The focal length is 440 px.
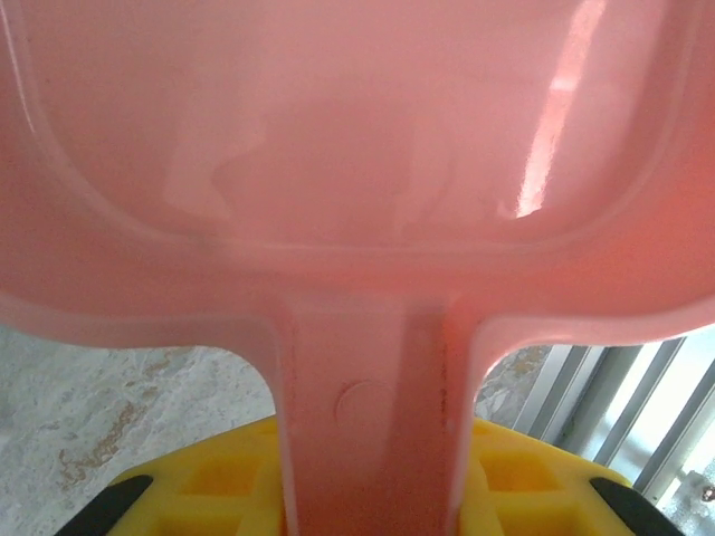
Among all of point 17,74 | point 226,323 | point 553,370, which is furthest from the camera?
point 553,370

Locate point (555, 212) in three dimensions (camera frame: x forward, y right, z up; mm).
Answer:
(86, 38, 11)

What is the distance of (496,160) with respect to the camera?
0.281ft

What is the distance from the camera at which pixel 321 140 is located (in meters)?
0.084

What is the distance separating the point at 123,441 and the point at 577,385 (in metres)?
0.229

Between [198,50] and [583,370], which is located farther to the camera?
[583,370]

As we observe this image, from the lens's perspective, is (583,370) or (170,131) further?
(583,370)

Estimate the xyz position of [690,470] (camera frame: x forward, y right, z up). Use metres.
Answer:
(0.234, 0.177, -0.109)

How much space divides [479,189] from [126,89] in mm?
70

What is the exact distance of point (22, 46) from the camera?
0.077 meters

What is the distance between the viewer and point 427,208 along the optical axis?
0.087 metres

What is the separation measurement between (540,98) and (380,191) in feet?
0.116

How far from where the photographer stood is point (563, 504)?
5.8 centimetres

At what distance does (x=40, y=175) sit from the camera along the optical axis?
77 millimetres

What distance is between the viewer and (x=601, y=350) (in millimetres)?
209

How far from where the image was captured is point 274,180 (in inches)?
3.36

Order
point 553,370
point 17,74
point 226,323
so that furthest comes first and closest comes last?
point 553,370, point 17,74, point 226,323

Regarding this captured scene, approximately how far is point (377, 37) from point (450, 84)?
0.63 inches

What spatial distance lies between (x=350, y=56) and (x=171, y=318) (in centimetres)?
5.6

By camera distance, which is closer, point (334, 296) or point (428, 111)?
point (334, 296)

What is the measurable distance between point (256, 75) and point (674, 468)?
0.281 m

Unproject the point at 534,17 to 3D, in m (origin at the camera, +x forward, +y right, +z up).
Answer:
(0.080, 0.032, 0.047)

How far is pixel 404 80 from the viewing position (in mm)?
82
